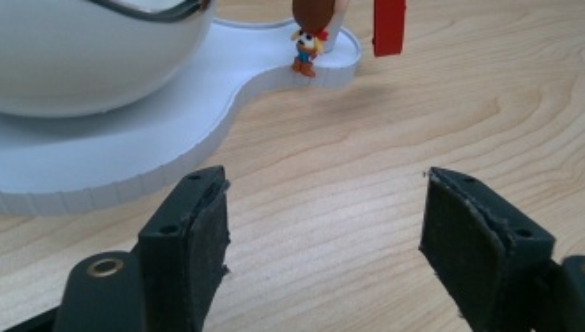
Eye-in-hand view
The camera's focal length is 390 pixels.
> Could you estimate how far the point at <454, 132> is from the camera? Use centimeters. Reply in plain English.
In camera coordinates, the point at <454, 132> has a depth of 24.6 cm.
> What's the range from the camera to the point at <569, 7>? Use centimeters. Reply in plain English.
The camera sees the point at <569, 7> at a depth of 43.3 cm.
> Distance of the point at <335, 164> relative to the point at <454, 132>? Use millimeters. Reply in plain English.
The vector from the point at <454, 132> to the point at <335, 164> has a length of 91 mm.
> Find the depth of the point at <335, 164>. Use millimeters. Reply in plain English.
Looking through the camera, the point at <335, 164> is about 207 mm away.
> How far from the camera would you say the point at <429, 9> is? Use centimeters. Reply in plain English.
Seen from the camera, the point at <429, 9> lies at a depth of 35.4 cm.
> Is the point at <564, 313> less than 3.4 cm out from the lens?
no
